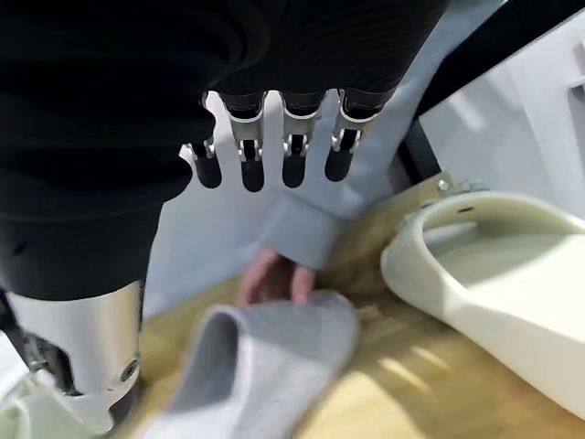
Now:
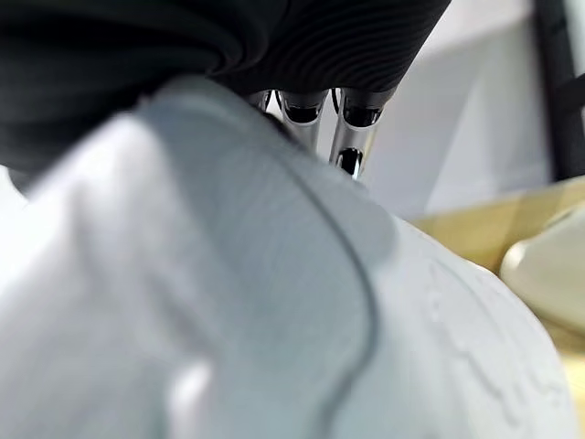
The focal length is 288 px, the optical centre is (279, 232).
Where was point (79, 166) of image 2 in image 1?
out of view
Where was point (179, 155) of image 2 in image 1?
out of view
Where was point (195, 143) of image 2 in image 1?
out of view
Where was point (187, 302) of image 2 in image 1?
out of view
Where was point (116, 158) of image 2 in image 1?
out of view
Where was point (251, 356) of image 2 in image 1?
out of view
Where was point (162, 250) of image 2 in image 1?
out of view
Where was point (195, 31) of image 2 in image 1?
on the gripper
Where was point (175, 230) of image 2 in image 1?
out of view
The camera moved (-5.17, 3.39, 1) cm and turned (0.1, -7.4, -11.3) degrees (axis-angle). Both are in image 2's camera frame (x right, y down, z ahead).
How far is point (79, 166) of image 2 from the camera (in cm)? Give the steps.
In image 1: out of view, so can't triangulate
Depth by eye ≈ 6.3 cm
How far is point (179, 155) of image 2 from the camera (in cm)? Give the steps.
In image 1: out of view, so can't triangulate
Depth by eye ≈ 6.6 cm
